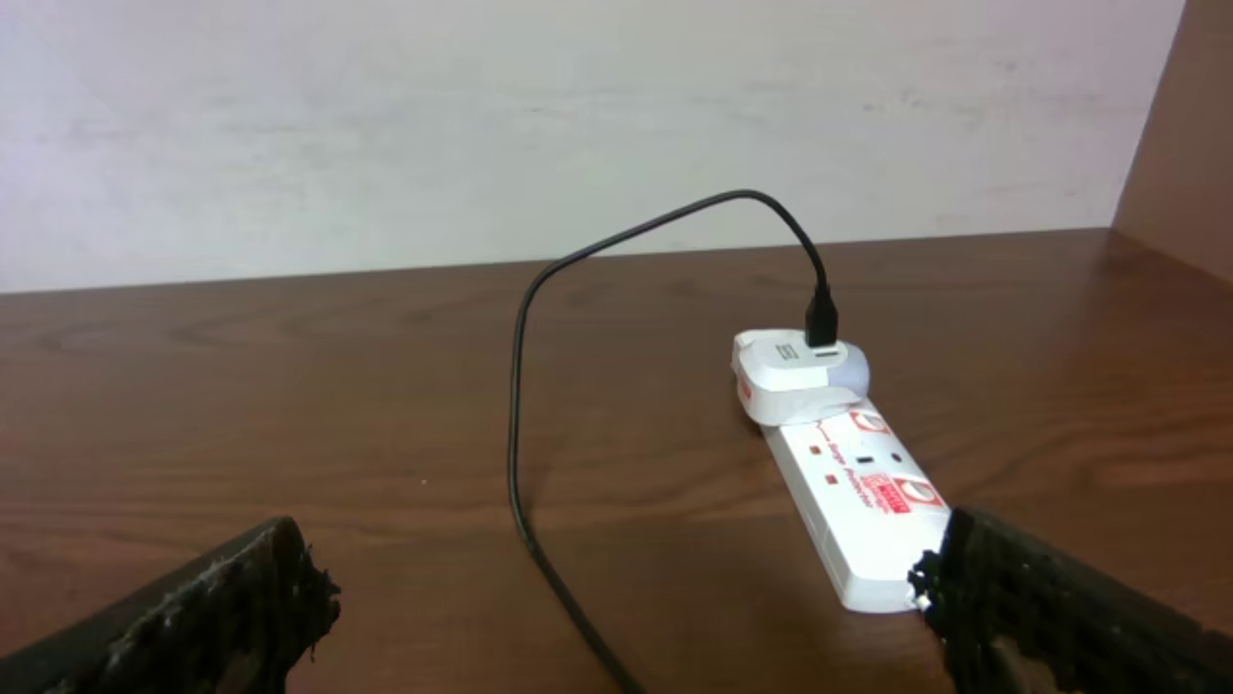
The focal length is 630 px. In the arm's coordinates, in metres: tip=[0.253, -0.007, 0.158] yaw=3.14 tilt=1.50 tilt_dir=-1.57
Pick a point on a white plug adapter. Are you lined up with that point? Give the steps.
White plug adapter: pixel (802, 384)
Going straight down, the gripper lands: below the picture
Offset right in the picture ≈ 0.098 m
Offset up in the picture ≈ 0.224 m
Picture right, in the arm's axes = (cos(yaw), sin(yaw)) = (cos(3.14), sin(3.14)) = (-1.000, 0.002)
Picture up, in the arm's axes = (-sin(yaw), cos(yaw)) = (-0.002, -1.000)
Move = offset right × picture right + offset up × picture up = 0.098 × (-1.000, 0.002) + 0.224 × (-0.002, -1.000) = (-0.098, -0.224) m
Target = tip + move = (0.253, -0.007) + (-0.098, -0.224) = (0.155, -0.231) m
Length of the move = √((-0.098)² + (-0.224)²) = 0.244 m
Lined up (within 0.02 m)? 0.244 ≥ 0.02, so no
